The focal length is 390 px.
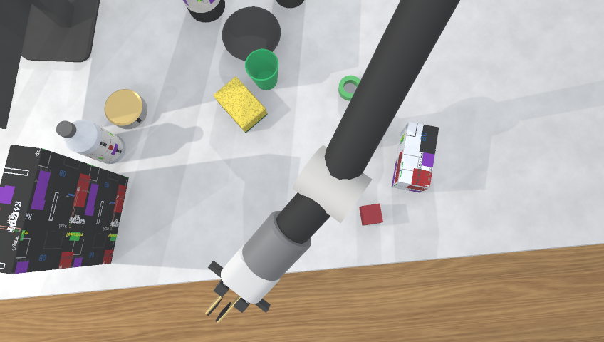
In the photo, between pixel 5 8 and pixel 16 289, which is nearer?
pixel 5 8

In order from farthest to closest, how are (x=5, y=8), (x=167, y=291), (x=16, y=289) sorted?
(x=167, y=291) > (x=16, y=289) > (x=5, y=8)

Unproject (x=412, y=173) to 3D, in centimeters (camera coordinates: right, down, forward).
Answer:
(21.6, 0.5, 76.1)

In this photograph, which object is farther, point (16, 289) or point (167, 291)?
point (167, 291)

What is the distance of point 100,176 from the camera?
0.75 meters

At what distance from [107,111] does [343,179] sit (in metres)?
0.69

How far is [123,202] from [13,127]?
321 millimetres

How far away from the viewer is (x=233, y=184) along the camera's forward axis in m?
0.85

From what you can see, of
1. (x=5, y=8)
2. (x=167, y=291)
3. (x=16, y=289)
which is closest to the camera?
(x=5, y=8)

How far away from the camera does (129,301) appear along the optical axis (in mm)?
1493

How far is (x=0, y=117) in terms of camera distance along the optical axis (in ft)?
2.52

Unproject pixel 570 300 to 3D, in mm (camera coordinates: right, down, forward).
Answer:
(983, 474, 1432)

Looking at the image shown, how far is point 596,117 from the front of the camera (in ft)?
2.78

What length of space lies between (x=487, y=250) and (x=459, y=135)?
0.814 feet

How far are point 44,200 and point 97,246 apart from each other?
7.61 inches

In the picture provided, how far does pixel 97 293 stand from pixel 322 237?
1123 millimetres

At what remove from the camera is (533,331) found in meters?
1.42

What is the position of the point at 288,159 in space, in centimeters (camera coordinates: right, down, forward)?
(-2.9, -2.4, 85.6)

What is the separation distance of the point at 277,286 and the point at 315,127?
0.82 m

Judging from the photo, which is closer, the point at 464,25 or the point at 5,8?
the point at 5,8

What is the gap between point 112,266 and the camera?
0.83 meters

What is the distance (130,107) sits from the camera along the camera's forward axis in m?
0.85

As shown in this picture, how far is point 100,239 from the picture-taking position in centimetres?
77.8
